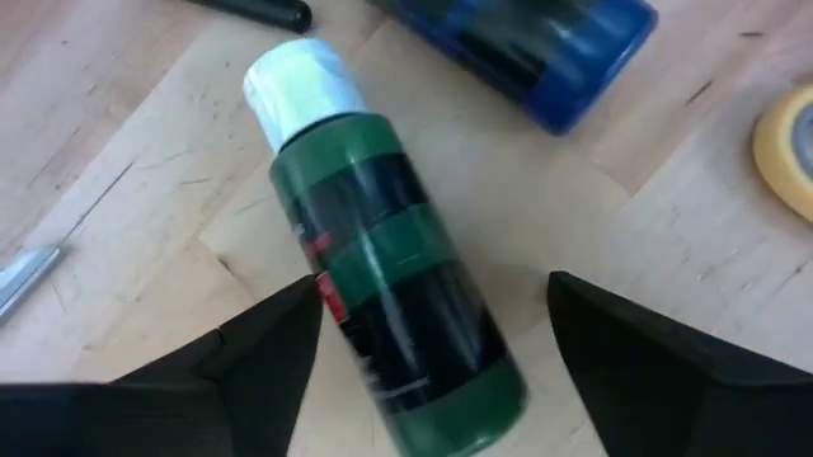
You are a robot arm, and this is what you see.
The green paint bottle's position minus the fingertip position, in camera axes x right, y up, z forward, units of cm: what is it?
(-1.1, 0.5, -2.5)
